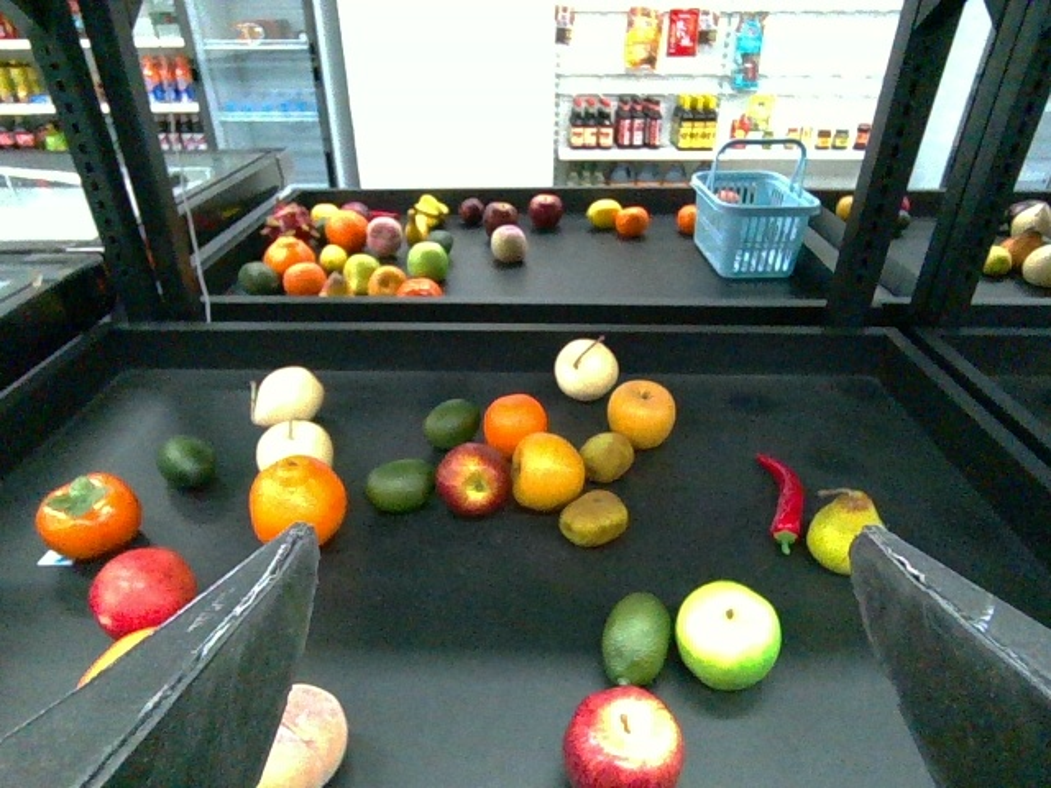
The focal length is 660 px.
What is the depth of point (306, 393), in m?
0.842
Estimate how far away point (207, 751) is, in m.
0.072
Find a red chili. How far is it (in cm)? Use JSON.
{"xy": [785, 529], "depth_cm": 67.1}
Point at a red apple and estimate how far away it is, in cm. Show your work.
Location: (621, 739)
Endpoints: (564, 736), (682, 736)
Apparent size = 682 - 564 = 118 px
Physical size ≈ 8.1 cm
Distance from the camera = focal length · physical size / apparent size = 660 · 8.1 / 118 = 45.3 cm
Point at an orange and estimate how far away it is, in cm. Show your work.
Location: (298, 488)
Endpoints: (250, 498), (347, 500)
Apparent size = √((347 - 250)² + (500 - 498)²) = 97 px
Physical size ≈ 9.3 cm
Distance from the camera = focal length · physical size / apparent size = 660 · 9.3 / 97 = 63.3 cm
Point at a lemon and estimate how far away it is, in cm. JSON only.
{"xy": [603, 212], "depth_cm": 166.2}
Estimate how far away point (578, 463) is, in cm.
71.9
